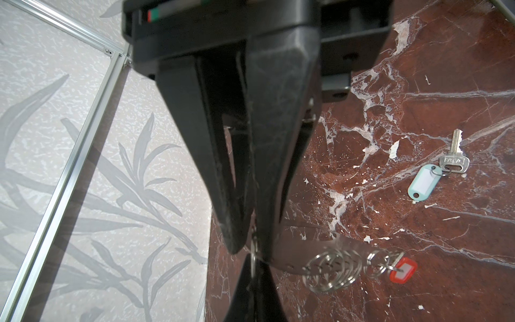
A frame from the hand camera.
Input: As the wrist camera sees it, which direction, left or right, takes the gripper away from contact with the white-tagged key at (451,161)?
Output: left
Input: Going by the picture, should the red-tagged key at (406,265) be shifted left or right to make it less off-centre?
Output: left
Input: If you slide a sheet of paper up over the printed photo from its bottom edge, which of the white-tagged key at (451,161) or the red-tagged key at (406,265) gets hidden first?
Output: the red-tagged key
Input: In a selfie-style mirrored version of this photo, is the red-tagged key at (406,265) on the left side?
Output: yes
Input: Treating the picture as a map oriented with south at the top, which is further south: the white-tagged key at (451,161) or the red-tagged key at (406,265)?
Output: the white-tagged key
